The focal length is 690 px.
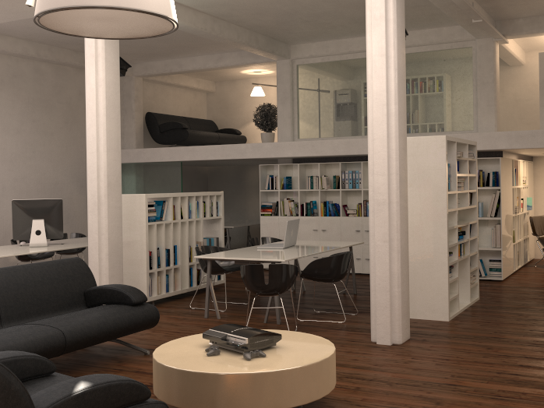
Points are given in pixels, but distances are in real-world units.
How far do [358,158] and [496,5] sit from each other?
15.0ft

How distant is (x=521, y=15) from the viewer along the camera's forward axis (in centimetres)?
1351

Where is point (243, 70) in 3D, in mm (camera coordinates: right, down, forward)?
(-818, -3859, 19894)

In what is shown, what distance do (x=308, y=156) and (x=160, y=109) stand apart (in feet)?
21.9

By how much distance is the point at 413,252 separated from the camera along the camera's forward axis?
1021 cm

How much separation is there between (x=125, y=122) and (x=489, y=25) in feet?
33.5

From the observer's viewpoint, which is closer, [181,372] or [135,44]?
[181,372]

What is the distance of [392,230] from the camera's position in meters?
8.61

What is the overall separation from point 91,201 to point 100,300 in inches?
104

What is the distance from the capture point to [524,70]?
17.5m

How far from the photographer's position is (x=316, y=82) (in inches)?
639

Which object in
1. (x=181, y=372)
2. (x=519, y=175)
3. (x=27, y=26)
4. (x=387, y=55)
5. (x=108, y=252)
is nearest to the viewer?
(x=181, y=372)

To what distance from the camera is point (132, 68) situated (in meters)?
18.6

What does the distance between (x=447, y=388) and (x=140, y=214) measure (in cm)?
644

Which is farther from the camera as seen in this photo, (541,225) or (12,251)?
(541,225)

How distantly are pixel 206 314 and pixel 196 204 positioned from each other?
9.31ft

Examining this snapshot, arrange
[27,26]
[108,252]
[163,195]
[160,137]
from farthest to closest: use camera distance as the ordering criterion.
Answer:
[160,137]
[27,26]
[163,195]
[108,252]

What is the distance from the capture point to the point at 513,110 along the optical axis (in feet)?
57.9

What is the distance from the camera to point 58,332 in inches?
285

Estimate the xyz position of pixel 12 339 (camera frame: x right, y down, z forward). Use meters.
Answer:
(-2.50, 1.31, 6.83)

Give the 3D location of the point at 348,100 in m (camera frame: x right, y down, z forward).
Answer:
(1.77, -2.39, 15.85)

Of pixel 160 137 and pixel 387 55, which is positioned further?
pixel 160 137

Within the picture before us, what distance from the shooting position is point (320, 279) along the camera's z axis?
33.5 ft
